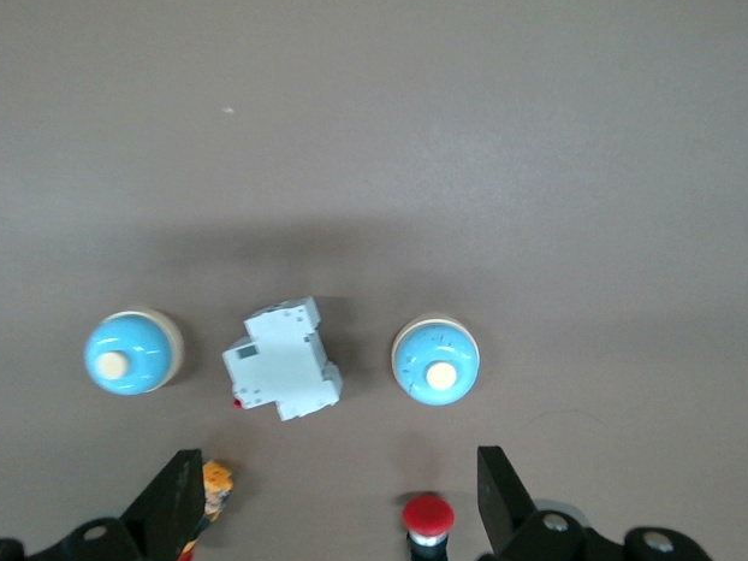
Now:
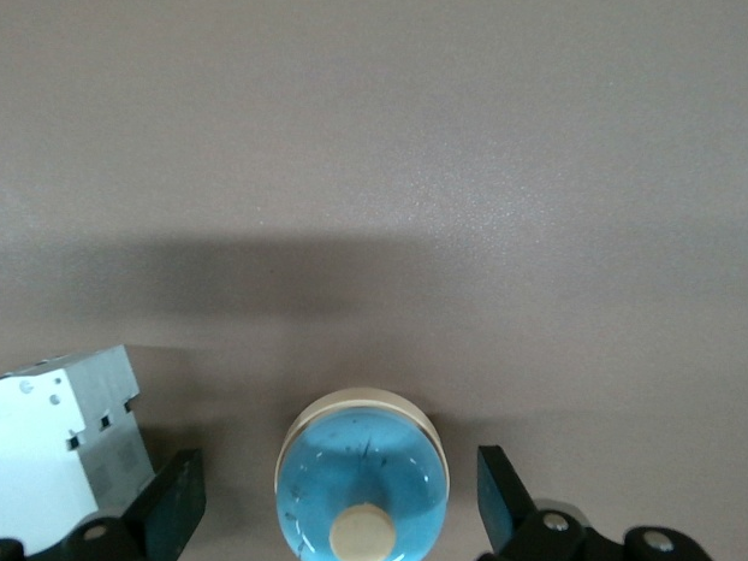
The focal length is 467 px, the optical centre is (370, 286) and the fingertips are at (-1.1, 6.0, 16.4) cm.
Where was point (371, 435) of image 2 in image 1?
[442, 334]
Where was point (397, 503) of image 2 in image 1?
[456, 364]
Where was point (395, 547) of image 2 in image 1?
[456, 380]
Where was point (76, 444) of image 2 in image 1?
[307, 340]
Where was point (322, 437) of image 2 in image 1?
[419, 335]
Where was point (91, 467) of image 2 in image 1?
[313, 351]
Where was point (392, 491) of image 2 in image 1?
[454, 359]
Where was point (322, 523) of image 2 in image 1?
[422, 372]
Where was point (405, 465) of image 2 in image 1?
[459, 348]
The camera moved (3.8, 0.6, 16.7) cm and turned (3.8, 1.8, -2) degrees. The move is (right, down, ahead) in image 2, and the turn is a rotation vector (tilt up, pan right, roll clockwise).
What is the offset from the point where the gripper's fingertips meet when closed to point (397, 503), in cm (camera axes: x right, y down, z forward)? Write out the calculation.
Same point in image 1: (456, 364)
Lens distortion: small
Without the rotation = (456, 364) rotated by (-3.8, -1.8, 2) degrees = (439, 398)
Shift in y = 398 − 503 = -105 px
Pixels from centre = 398 − 286 = 112 px
Depth = (focal length × move down − pixels from centre × move ahead) ÷ shift = (467 × 0.6 − 112 × 16.7) ÷ (-105) = (280.2 − 1870.4) ÷ (-105) = -1590.2 ÷ (-105) = 15.1 cm
Right of the camera = (x − centre x) × depth ÷ focal length = (397 − 370) × 15.1 ÷ 467 = 0.9 cm
Down from the camera = (y − centre y) × depth ÷ focal length = (503 − 286) × 15.1 ÷ 467 = 7.0 cm
From the fingertips = (right, down, depth) − fingertips = (0.9, 7.0, 15.1) − (-1.1, 6.0, 16.4) = (2.0, 1.0, -1.3) cm
Would closing now pinch that exact spot? yes
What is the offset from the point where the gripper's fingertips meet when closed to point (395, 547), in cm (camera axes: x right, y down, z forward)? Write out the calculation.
Same point in image 1: (456, 380)
Lens distortion: small
Without the rotation = (456, 380) rotated by (-3.8, -1.8, 2) degrees = (438, 415)
Shift in y = 415 − 547 = -132 px
Pixels from centre = 415 − 286 = 129 px
Depth = (focal length × move down − pixels from centre × move ahead) ÷ shift = (467 × 0.6 − 129 × 16.7) ÷ (-132) = (280.2 − 2154.3) ÷ (-132) = -1874.1 ÷ (-132) = 14.2 cm
Right of the camera = (x − centre x) × depth ÷ focal length = (395 − 370) × 14.2 ÷ 467 = 0.8 cm
Down from the camera = (y − centre y) × depth ÷ focal length = (547 − 286) × 14.2 ÷ 467 = 7.9 cm
From the fingertips = (right, down, depth) − fingertips = (0.8, 7.9, 14.2) − (-1.1, 6.0, 16.4) = (1.9, 1.9, -2.2) cm
Would closing now pinch that exact spot? maybe
